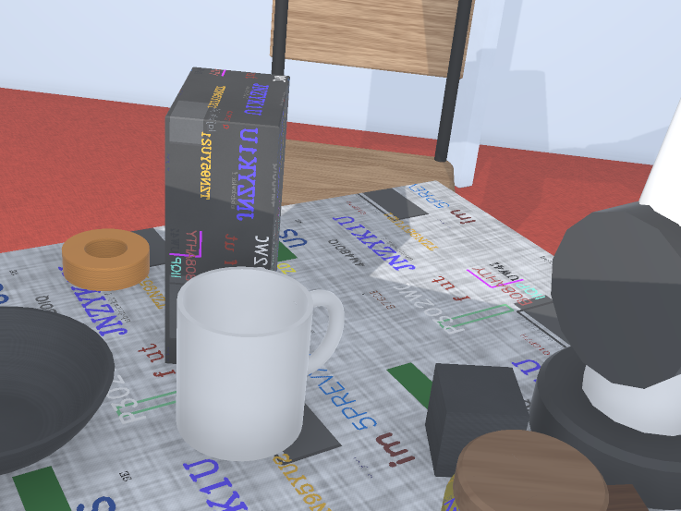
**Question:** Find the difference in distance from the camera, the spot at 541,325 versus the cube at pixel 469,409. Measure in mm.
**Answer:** Approximately 177 mm

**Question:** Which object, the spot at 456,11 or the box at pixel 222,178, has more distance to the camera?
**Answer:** The spot at 456,11

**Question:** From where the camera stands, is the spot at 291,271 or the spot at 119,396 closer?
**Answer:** The spot at 119,396

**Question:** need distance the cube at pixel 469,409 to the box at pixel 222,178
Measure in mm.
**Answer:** Approximately 194 mm

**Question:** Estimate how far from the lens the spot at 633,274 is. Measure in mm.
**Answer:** Approximately 464 mm

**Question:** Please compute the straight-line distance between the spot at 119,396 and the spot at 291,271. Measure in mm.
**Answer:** Approximately 201 mm

